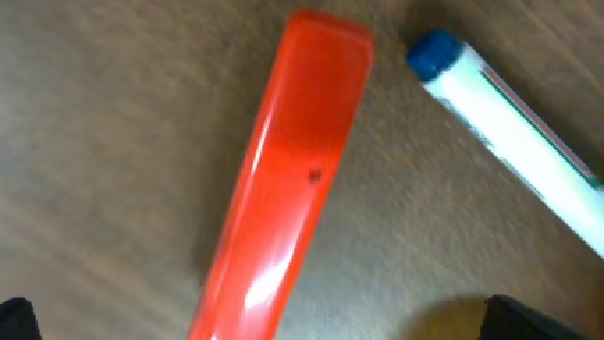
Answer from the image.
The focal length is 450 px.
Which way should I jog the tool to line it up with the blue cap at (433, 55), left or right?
Right.

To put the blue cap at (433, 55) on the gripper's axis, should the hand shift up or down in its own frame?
Up.

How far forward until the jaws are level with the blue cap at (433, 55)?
About 0.051 meters.

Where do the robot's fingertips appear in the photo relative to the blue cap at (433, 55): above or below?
Below.

